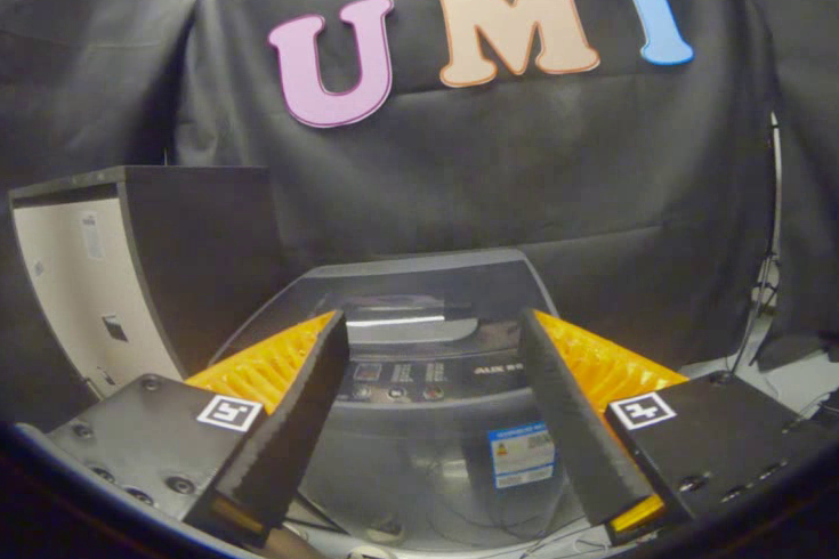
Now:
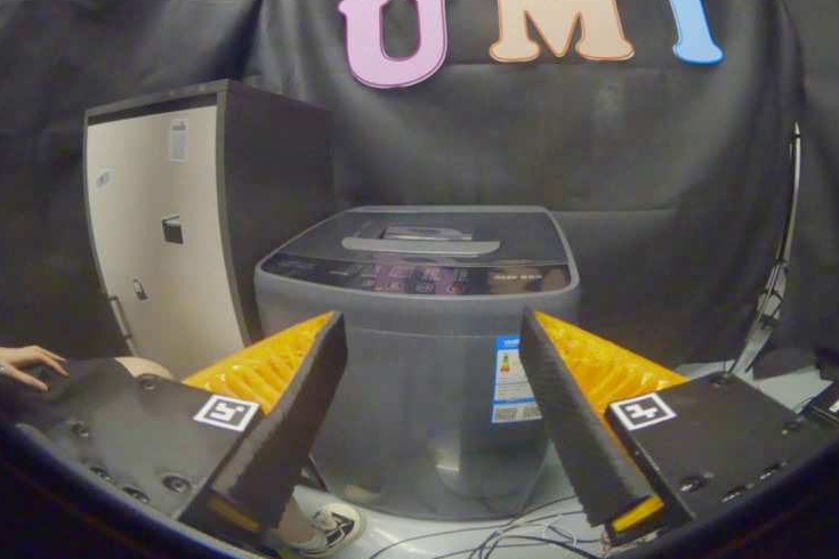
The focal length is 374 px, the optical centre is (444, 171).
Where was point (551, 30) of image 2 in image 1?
[507, 44]
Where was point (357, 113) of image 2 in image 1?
[301, 158]
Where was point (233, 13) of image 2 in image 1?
[156, 55]
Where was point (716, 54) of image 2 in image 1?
[686, 52]
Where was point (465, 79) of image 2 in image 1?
[416, 109]
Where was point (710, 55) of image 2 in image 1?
[680, 54]
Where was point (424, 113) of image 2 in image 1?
[374, 151]
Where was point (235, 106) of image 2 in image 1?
[137, 196]
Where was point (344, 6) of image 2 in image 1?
[275, 37]
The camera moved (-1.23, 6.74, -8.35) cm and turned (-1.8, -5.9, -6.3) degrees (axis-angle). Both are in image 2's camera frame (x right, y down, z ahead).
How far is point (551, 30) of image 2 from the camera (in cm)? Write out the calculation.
Match in image 1: (507, 44)
Lens distortion: too large to triangulate
Depth ≈ 74.0 cm
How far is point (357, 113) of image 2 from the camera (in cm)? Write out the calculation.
Match in image 1: (301, 158)
Lens distortion: too large to triangulate
Depth ≈ 87.5 cm
